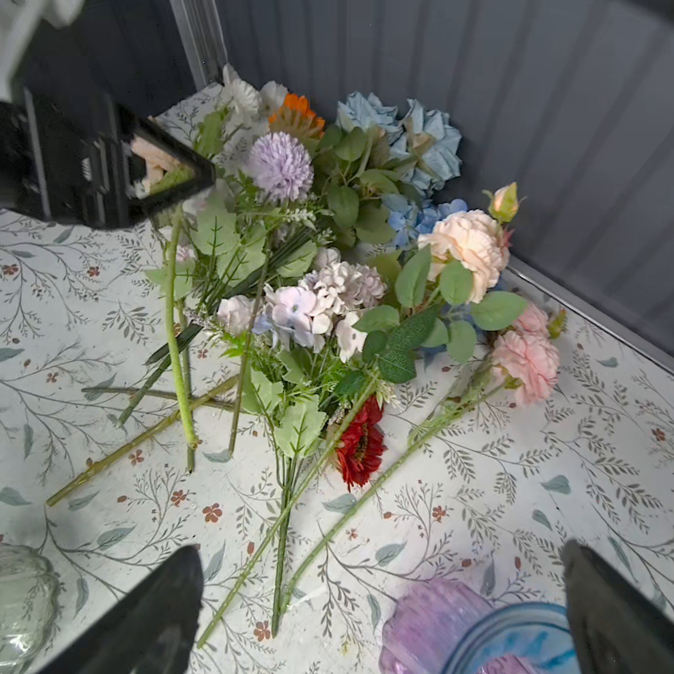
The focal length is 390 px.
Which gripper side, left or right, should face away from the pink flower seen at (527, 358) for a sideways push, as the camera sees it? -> left
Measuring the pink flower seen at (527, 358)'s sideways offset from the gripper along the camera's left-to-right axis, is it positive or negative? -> positive
